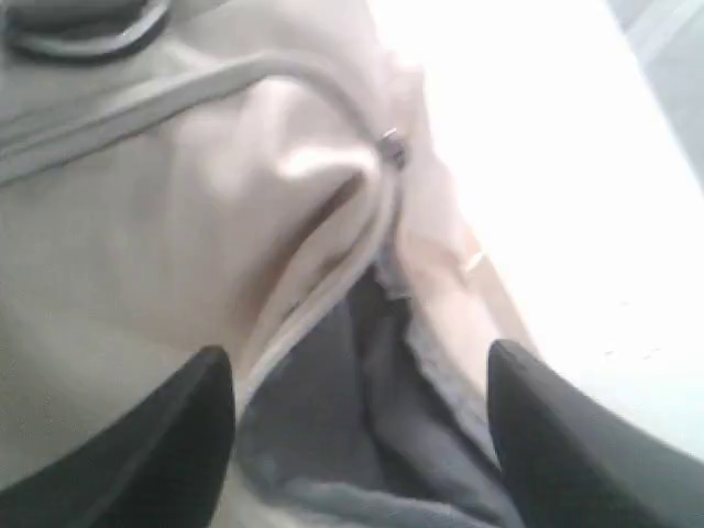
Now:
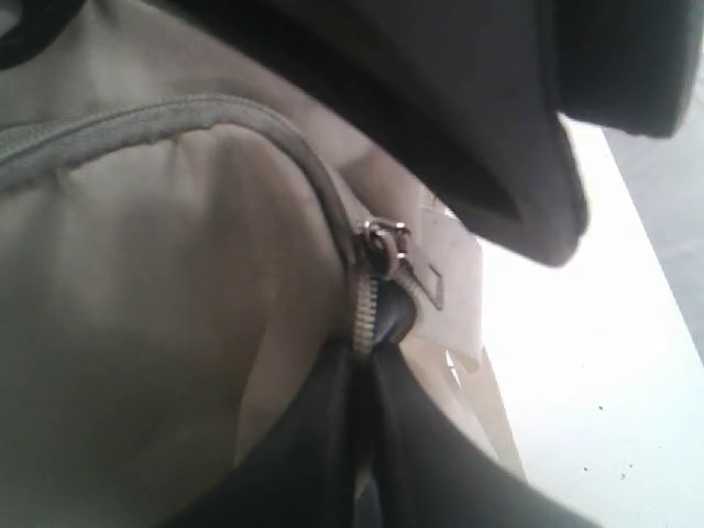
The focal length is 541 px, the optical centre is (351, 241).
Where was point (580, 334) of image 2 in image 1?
[603, 246]
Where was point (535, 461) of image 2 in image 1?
[560, 348]
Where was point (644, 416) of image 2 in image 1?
[674, 308]
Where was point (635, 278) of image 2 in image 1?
[663, 192]
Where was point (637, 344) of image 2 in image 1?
[666, 249]
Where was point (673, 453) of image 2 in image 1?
out of view
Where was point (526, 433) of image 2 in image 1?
[550, 328]
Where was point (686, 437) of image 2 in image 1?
out of view
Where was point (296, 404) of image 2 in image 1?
on the gripper
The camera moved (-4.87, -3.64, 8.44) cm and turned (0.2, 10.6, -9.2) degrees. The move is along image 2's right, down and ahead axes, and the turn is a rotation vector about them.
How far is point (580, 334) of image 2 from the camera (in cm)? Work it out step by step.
Match in image 1: (603, 246)
Lens distortion: small
Corrected for the turn = (603, 246) rotated by (-0.2, -10.6, 9.2) degrees = (486, 277)
Disparity in x = 486 - 580 = -94 px
Pixels from centre = 486 - 351 = 135 px
Depth = (focal length * move right - pixels from centre * move ahead) / disparity = (541 * (-4.87) - 135 * 8.44) / (-94) = (-2634.67 - 1139.4) / (-94) = -3774.07 / (-94) = 40.1 cm
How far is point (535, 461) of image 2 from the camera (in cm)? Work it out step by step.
Match in image 1: (560, 348)
Lens distortion: small
Corrected for the turn = (560, 348) rotated by (-0.2, -10.6, 9.2) degrees = (433, 367)
Disparity in x = 433 - 535 = -102 px
Pixels from centre = 433 - 351 = 82 px
Depth = (focal length * move right - pixels from centre * move ahead) / disparity = (541 * (-4.87) - 82 * 8.44) / (-102) = (-2634.67 - 692.08) / (-102) = -3326.75 / (-102) = 32.6 cm
